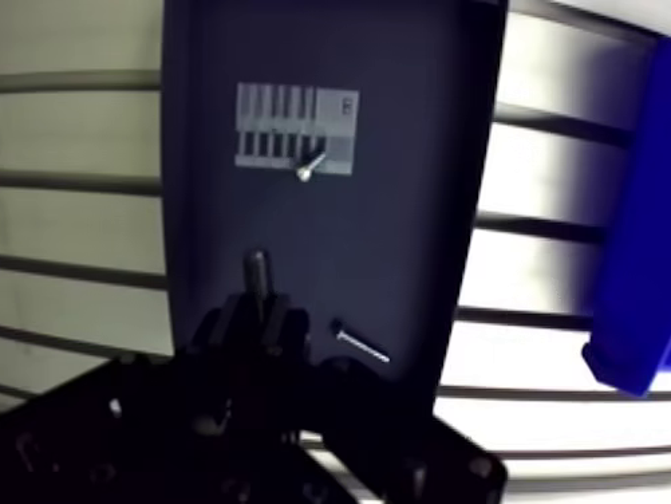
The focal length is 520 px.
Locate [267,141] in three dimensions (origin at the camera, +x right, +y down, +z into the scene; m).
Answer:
(-0.029, -0.046, 0.212)

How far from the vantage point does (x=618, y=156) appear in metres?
0.212

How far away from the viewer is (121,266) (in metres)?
0.246

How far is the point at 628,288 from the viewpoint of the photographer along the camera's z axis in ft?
0.664

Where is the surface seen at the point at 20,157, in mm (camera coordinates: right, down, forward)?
(-161, -49, 223)

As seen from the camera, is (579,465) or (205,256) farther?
(579,465)

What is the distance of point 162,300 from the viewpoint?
25.4cm

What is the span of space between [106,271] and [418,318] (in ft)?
0.539

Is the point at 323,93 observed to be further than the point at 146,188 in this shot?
No

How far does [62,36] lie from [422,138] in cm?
17.2

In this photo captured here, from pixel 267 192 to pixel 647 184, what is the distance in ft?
0.551

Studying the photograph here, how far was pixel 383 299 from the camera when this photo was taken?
24.0 centimetres

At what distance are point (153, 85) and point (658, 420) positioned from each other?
0.356m

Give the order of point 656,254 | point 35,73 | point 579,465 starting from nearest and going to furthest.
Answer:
point 656,254 < point 35,73 < point 579,465

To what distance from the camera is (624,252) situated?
0.687ft

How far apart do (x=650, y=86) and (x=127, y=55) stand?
234 mm

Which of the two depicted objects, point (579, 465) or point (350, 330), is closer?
point (350, 330)

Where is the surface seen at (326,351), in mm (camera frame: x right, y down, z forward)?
(-5, 50, 254)

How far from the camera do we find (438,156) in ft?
0.694

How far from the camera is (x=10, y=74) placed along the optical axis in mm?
211

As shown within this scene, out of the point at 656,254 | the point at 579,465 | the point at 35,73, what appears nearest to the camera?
the point at 656,254

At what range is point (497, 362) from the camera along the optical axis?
260 mm

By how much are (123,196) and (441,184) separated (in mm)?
147
